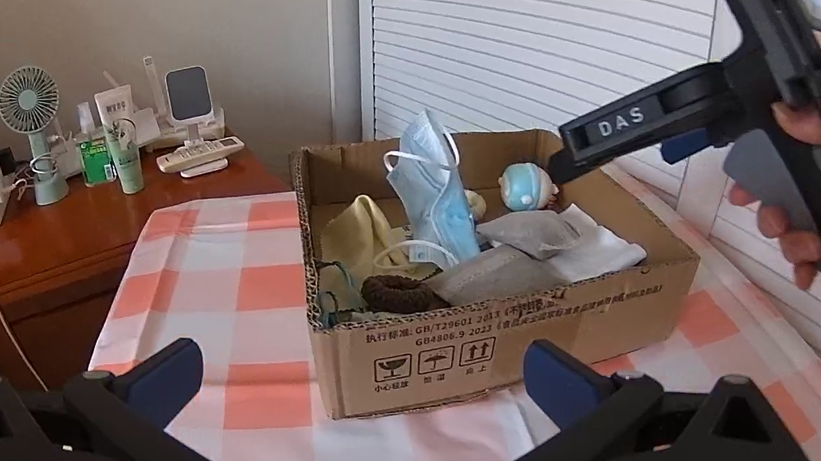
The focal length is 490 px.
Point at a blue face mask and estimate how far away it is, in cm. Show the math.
Location: (426, 180)
Edges: (400, 198), (461, 182)
Apparent size = √((461 − 400)² + (198 − 182)²) = 63 px
Actual size ≈ 5.0 cm
Distance = focal length × actual size / apparent size = 490 × 5.0 / 63 = 38.9 cm
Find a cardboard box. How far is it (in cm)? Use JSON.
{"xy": [455, 354], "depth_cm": 26.2}
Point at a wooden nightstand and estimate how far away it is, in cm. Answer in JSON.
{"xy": [57, 261], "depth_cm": 52.7}
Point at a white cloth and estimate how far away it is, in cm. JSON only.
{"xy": [599, 252], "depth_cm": 35.3}
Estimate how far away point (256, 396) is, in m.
0.297
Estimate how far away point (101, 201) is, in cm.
64.9
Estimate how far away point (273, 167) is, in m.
1.109
